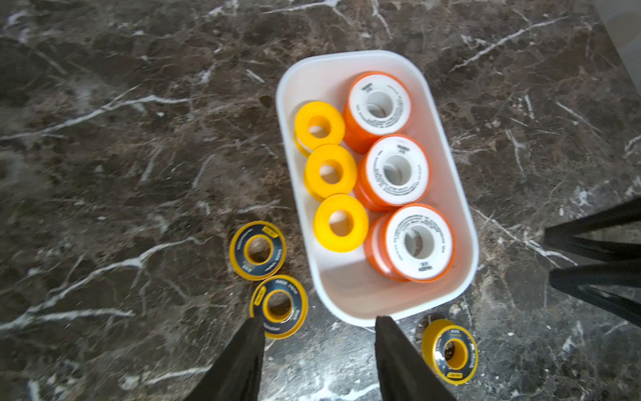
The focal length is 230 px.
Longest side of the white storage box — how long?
247 mm
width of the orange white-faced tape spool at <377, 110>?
76 mm
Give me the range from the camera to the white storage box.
241 mm
